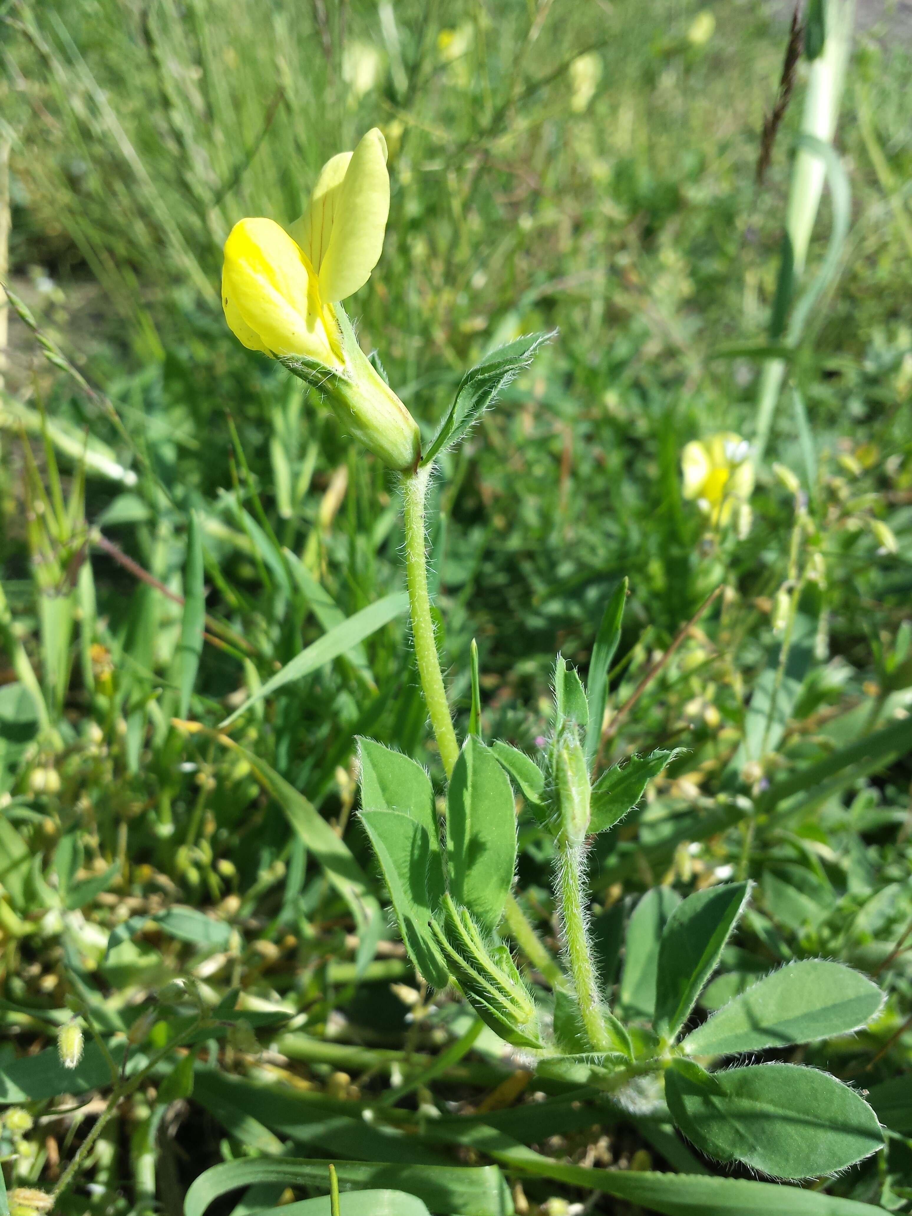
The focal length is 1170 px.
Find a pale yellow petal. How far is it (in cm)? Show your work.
Pixel: (358, 221)
Edge pixels: (335, 302), (378, 128)
Apparent span = sqrt((378 - 335)^2 + (302 - 128)^2) = 179 px
Actual span: about 1.4 cm
Distance = focal length * actual span / apparent span = 1170 * 1.4 / 179 = 9.2 cm
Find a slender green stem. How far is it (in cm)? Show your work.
Pixel: (424, 616)
Edge pixels: (407, 473), (447, 775)
Apparent span = sqrt((447 - 407)^2 + (775 - 473)^2) = 305 px
Actual span: about 2.7 cm
Distance = focal length * actual span / apparent span = 1170 * 2.7 / 305 = 10.4 cm
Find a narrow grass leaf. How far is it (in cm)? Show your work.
Pixel: (192, 615)
Edge pixels: (185, 715), (195, 513)
Apparent span = sqrt((195 - 185)^2 + (715 - 513)^2) = 202 px
Actual span: about 2.5 cm
Distance = focal length * actual span / apparent span = 1170 * 2.5 / 202 = 14.5 cm
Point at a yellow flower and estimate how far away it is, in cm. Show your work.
Pixel: (314, 290)
Edge pixels: (324, 165), (384, 462)
Apparent span = sqrt((384 - 324)^2 + (462 - 165)^2) = 303 px
Actual span: about 2.5 cm
Distance = focal length * actual span / apparent span = 1170 * 2.5 / 303 = 9.7 cm
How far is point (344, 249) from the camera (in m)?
0.095
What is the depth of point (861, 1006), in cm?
10.6
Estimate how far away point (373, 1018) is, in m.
0.147
